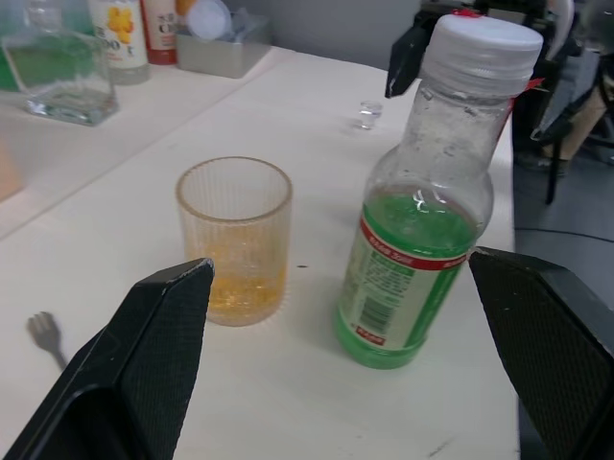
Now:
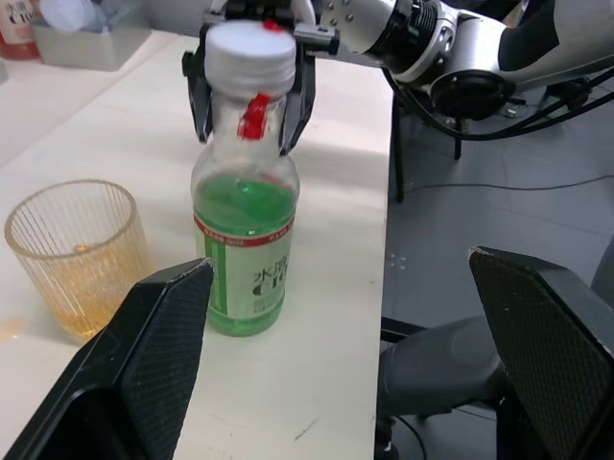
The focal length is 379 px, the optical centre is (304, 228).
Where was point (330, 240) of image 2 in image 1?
hidden
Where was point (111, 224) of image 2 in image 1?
[264, 201]
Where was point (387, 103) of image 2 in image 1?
[507, 125]
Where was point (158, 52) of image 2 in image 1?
[277, 65]
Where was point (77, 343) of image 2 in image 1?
hidden
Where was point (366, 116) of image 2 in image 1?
hidden
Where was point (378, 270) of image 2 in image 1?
hidden
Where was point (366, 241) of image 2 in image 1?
hidden
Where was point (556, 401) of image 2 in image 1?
on the gripper
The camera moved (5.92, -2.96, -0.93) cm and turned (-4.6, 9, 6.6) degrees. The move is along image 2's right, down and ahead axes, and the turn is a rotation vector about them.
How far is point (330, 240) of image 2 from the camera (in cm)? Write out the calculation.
Match in image 1: hidden, so can't triangulate
Estimated depth ≈ 34.9 cm
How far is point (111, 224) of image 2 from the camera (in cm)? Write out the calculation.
Match in image 1: (264, 201)
Lens distortion: small
With the camera's turn undone = (264, 201) rotated by (4.6, -9, -6.6) degrees = (197, 177)
Shift in x = 197 - 111 = 86 px
Pixels from centre = 197 - 304 = -107 px
Depth = (focal length · move right - pixels from centre · move ahead) / shift = (379 · 5.92 - (-107) · (-0.93)) / 86 = (2243.68 - 99.51) / 86 = 2144.17 / 86 = 24.9 cm
